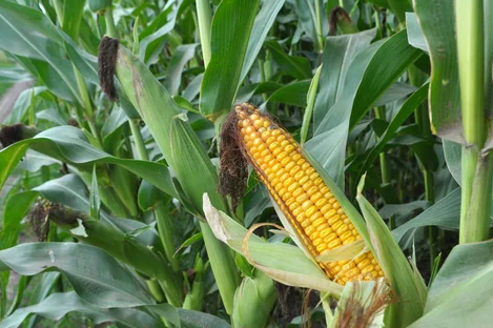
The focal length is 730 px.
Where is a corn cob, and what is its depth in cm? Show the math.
Position in the image: (302, 193)
Edges: (239, 105), (363, 280)
Size in pixels = sqrt((363 - 239)^2 + (280 - 105)^2) = 214 px
Physical size: about 16.9 cm
Depth = focal length * physical size / size in pixels = 730 * 16.9 / 214 = 57.6 cm
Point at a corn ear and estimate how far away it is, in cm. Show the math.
Position in the image: (178, 155)
Edges: (106, 37), (230, 312)
Size in pixels = sqrt((230 - 106)^2 + (312 - 37)^2) = 302 px
Physical size: about 29.3 cm
Depth = focal length * physical size / size in pixels = 730 * 29.3 / 302 = 70.8 cm
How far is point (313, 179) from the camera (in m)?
0.572
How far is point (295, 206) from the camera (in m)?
0.575
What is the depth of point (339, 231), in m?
0.553
